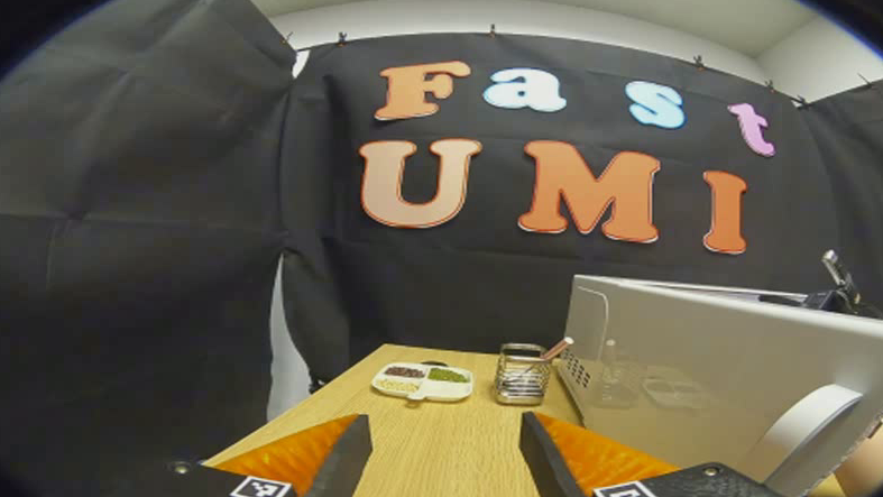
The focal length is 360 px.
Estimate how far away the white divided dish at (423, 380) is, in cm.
63.1
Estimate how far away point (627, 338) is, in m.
0.36
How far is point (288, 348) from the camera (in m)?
1.04
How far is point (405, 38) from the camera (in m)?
0.94
